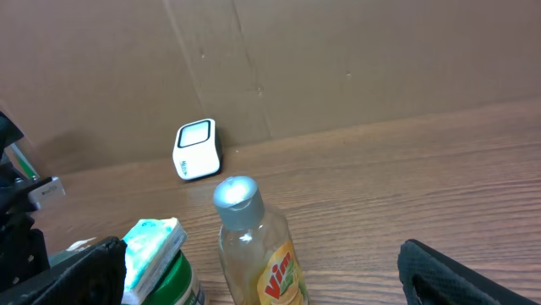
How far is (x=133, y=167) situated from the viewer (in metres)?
0.738

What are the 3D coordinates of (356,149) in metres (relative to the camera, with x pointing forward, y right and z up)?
(0.511, 0.165, 0.003)

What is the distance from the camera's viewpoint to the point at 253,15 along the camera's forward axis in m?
0.537

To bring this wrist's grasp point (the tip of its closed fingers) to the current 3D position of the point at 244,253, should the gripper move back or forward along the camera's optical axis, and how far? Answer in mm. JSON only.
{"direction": "forward", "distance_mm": 90}

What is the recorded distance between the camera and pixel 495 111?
0.499 meters

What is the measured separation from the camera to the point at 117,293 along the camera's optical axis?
90 millimetres

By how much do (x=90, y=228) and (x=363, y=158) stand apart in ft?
1.697

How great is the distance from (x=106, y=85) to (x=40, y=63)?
0.184 m

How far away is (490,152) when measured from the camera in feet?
1.315

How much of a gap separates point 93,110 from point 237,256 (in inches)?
28.43

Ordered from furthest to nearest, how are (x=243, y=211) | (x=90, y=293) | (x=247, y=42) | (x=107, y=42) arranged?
(x=107, y=42)
(x=247, y=42)
(x=243, y=211)
(x=90, y=293)

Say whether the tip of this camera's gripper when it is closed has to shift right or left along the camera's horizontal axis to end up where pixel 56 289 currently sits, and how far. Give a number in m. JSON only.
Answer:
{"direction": "left", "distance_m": 0.050}

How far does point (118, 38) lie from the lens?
614 millimetres

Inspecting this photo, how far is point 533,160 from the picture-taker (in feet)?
1.194

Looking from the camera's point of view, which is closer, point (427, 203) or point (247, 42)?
point (427, 203)

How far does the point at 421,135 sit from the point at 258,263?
0.430 m

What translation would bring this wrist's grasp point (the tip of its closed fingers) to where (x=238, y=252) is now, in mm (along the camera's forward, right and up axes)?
(91, -20, -33)

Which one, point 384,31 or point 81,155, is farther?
point 81,155

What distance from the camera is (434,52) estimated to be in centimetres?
50.6

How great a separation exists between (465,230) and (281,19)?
17.96 inches

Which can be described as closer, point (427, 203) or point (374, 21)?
point (427, 203)

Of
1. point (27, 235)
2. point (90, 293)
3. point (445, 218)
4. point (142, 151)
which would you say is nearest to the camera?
point (90, 293)

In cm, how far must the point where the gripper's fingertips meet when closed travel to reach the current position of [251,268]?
10.3

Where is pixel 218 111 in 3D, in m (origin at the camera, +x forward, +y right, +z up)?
(0.653, -0.118, 0.095)

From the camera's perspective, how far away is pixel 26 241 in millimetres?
261

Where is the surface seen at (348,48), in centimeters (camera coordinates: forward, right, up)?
(53.2, 15.7, 19.9)

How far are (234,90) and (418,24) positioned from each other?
0.380m
